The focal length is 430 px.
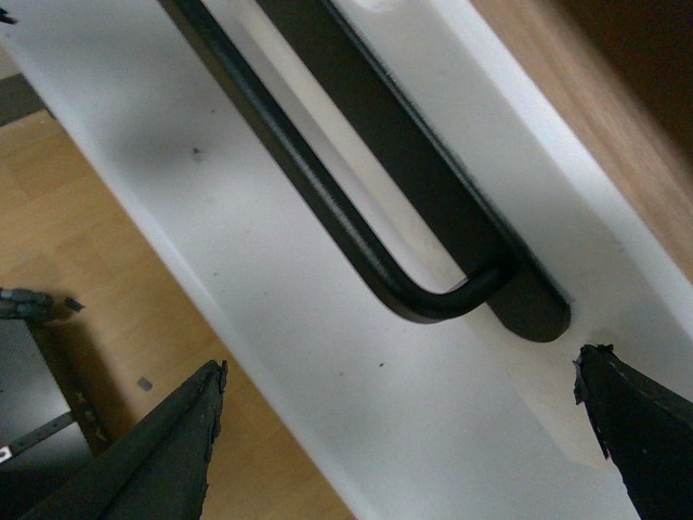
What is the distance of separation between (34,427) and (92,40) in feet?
2.359

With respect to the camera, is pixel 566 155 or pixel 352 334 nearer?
pixel 566 155

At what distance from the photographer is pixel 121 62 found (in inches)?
11.30

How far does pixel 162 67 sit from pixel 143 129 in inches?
1.96

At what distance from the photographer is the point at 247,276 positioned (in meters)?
0.268

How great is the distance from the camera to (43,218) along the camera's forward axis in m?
1.004

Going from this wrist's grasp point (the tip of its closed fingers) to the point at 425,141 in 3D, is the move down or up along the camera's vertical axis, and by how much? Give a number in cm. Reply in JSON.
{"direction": "up", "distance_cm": 5.3}

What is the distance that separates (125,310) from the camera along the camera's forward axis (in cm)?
99.5

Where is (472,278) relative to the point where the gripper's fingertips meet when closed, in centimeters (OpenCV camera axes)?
(2.2, -1.9, 0.1)

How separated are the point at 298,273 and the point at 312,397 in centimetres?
7.6

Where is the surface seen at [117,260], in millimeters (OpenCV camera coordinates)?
(-546, -11, 1021)

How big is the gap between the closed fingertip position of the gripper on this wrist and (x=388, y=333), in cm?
18.1

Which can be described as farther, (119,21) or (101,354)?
(101,354)

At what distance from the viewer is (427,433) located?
0.878 ft

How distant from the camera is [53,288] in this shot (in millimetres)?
968

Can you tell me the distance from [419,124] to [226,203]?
197mm

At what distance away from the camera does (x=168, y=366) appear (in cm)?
98.5

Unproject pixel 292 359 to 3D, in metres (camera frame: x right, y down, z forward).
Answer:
(-0.033, 0.057, 0.261)

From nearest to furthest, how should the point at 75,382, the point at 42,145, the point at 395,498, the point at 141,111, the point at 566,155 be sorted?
1. the point at 566,155
2. the point at 395,498
3. the point at 141,111
4. the point at 75,382
5. the point at 42,145

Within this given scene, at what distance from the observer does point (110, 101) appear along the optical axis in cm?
27.8

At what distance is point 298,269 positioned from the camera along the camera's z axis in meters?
0.276

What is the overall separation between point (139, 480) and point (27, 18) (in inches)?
13.29

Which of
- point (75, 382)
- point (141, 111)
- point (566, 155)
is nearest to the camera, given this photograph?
point (566, 155)

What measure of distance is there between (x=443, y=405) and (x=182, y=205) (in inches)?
8.21

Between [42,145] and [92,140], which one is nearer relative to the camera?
[92,140]

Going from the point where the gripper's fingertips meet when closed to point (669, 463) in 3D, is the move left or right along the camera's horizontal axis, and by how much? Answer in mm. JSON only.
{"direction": "right", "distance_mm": 49}

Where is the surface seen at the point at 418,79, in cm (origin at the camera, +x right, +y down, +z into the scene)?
(1.6, -4.3, 9.9)
